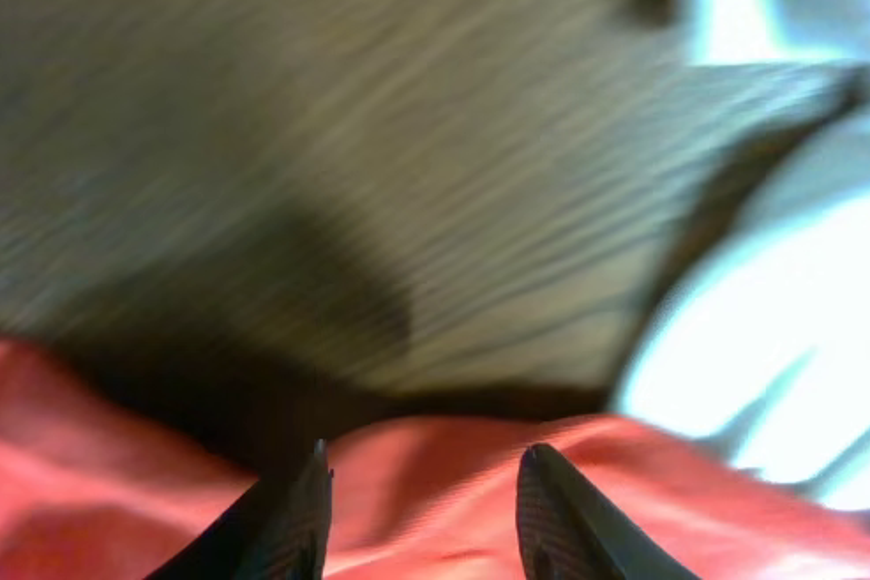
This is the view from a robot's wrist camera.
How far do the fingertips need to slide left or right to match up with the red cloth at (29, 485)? With respect to the gripper tips, the lateral displacement of the red cloth is 99 mm to the left.
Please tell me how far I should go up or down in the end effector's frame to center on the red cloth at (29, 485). In the gripper frame, the vertical correction needed to align with the red cloth at (29, 485) is 39 mm down.
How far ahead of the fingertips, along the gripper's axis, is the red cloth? Only counting the approach direction, the red cloth is forward of the fingertip plane by 34 mm.
